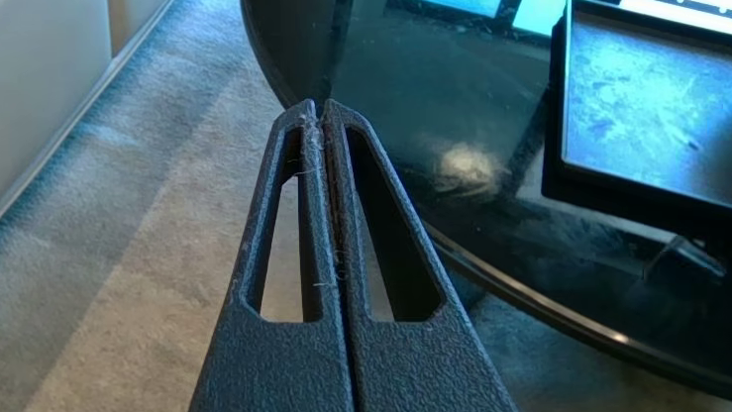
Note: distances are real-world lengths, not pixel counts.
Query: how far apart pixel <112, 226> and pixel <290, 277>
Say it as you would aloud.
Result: Twenty-nine centimetres
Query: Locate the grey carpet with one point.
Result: <106, 306>
